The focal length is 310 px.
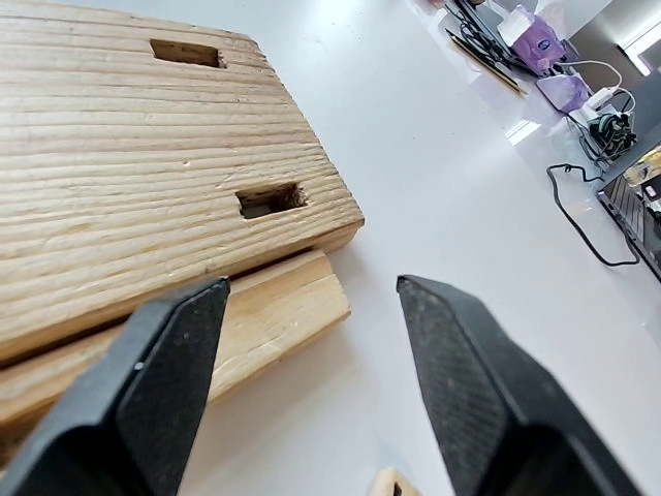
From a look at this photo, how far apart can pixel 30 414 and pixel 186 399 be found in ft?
0.152

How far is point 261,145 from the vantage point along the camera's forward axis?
14.6 cm

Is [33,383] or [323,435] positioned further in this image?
[323,435]

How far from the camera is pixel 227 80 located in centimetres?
15.4

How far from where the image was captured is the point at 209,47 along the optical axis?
0.515 ft

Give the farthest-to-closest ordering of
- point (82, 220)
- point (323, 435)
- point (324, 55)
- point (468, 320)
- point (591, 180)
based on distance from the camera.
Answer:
point (591, 180) > point (324, 55) > point (323, 435) > point (82, 220) > point (468, 320)

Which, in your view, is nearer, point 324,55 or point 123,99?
point 123,99

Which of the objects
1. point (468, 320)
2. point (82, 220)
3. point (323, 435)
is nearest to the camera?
point (468, 320)

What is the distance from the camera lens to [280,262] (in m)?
0.132

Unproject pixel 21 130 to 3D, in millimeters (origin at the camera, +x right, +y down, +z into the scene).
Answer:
(-95, -42, 96)

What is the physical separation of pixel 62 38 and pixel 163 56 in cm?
4.1

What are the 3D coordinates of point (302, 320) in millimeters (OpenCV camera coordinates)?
(-9, 22, 125)

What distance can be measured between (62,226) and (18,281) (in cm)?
1.9

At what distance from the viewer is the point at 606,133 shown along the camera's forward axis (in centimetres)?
70.7

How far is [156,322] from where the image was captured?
2.62 inches

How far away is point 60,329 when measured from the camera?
8.2 cm

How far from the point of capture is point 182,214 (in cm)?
11.1

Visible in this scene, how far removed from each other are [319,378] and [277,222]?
0.230ft

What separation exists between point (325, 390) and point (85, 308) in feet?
0.307

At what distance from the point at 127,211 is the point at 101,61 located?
69 millimetres

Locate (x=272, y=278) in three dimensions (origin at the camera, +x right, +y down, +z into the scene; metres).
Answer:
(-0.022, 0.005, 0.127)

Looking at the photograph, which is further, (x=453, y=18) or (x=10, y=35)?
(x=453, y=18)

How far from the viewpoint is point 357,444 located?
0.134 metres
